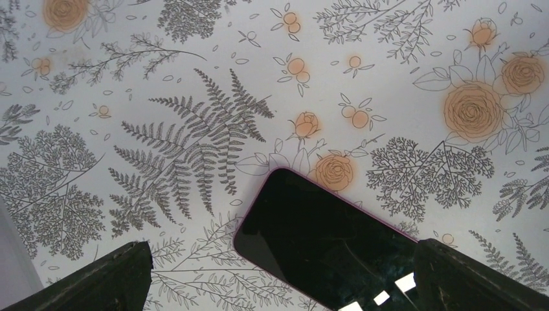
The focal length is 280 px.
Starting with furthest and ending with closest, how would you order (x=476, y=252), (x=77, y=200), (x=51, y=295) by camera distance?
(x=77, y=200) → (x=476, y=252) → (x=51, y=295)

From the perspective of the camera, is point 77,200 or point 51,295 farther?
point 77,200

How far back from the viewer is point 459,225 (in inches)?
7.59

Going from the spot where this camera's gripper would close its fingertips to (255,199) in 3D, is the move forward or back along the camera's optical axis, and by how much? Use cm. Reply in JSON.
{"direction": "forward", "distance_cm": 10.6}

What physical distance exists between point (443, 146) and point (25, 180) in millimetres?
325

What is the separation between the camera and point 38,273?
0.22 m

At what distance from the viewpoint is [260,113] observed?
0.687 ft

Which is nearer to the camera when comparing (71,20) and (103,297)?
(103,297)

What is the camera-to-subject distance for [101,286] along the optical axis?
0.07 m

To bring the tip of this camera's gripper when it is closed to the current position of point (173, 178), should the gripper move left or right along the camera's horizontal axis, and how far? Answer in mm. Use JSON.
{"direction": "left", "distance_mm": 80}

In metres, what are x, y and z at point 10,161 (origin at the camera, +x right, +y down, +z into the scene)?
(-0.218, 0.005, 0.228)

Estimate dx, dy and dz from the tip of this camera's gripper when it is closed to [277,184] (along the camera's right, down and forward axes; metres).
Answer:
(-0.001, -0.013, 0.104)

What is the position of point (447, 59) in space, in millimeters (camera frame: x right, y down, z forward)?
(122, -68, 197)

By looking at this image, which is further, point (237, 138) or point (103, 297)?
point (237, 138)

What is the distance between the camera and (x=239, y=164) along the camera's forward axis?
0.21m

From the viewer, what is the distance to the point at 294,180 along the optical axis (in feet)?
0.65

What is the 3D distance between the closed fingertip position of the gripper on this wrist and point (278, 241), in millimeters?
106

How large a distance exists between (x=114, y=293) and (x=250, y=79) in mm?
167

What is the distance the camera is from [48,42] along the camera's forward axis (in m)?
0.23

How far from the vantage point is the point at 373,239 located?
191mm

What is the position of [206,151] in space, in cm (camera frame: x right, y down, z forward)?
(-5.2, -0.3, 21.2)

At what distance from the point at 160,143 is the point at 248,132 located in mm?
69

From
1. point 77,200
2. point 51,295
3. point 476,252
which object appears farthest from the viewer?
point 77,200

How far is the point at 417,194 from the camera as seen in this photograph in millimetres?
196

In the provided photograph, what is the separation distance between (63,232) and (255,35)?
0.711 ft

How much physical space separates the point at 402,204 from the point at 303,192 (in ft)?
0.23

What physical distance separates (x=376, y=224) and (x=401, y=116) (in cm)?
7.8
